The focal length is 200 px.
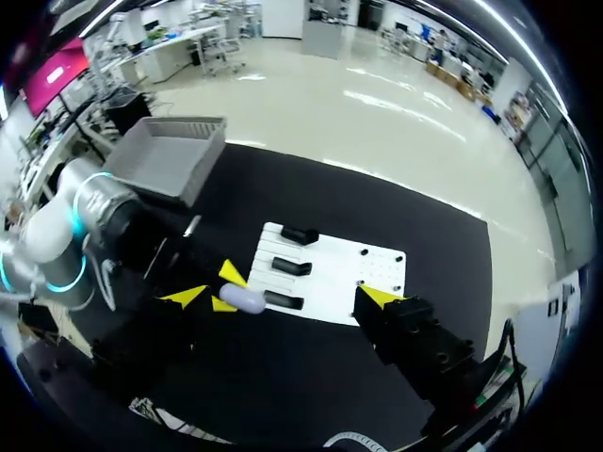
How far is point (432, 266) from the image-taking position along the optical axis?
359 mm

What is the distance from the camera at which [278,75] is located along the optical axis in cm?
220.6

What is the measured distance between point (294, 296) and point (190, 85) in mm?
3173

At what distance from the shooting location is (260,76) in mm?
2186

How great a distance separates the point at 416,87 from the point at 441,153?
1972mm

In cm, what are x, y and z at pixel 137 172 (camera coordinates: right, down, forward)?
(-45.1, -13.9, 44.9)

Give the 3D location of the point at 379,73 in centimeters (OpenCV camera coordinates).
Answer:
(154.2, -253.2, 250.5)

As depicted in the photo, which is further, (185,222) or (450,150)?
(450,150)

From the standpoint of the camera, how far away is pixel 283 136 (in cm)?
161.7

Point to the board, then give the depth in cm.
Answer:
[345,273], 34.7 cm

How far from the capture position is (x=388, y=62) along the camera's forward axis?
2.970 m

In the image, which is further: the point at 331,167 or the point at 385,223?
the point at 331,167

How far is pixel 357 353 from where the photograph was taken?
0.936ft

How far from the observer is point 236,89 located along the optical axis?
201.5 centimetres

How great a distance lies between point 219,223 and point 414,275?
422mm

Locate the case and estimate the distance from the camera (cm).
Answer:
(248, 299), 18.5 cm

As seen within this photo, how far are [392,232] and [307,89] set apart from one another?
7.449ft

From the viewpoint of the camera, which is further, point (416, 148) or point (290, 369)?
point (416, 148)

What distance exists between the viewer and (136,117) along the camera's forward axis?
1295 millimetres
